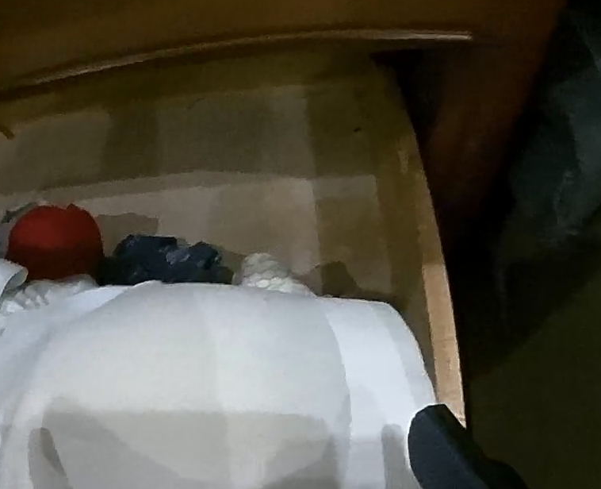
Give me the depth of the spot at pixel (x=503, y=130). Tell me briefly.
Along the camera's viewing axis, the spot at pixel (x=503, y=130) is 7.6 inches out.
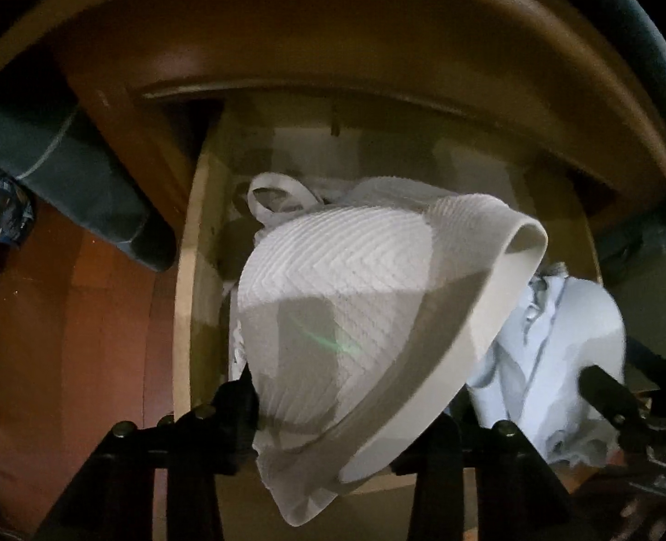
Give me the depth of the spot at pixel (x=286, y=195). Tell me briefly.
Along the camera's viewing axis, the spot at pixel (x=286, y=195) is 8.8 inches out.
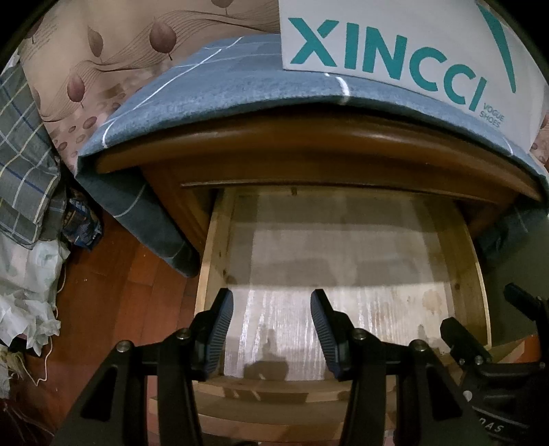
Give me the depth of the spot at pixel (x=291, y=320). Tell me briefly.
Along the camera's viewing axis, the spot at pixel (x=291, y=320) is 9.7 inches out.
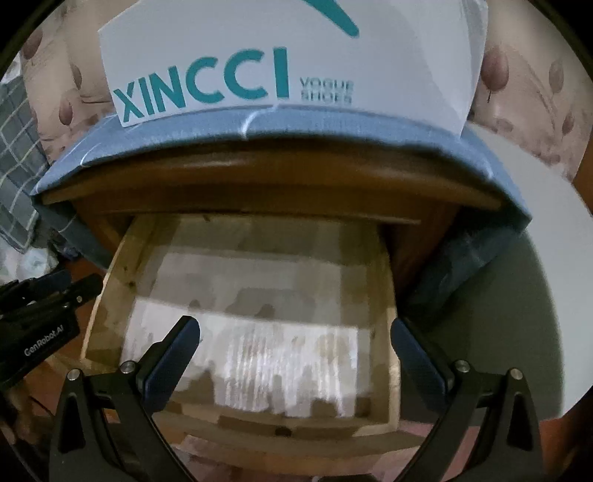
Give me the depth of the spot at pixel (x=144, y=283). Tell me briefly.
Along the camera's viewing axis, the spot at pixel (x=144, y=283) is 12.1 inches out.
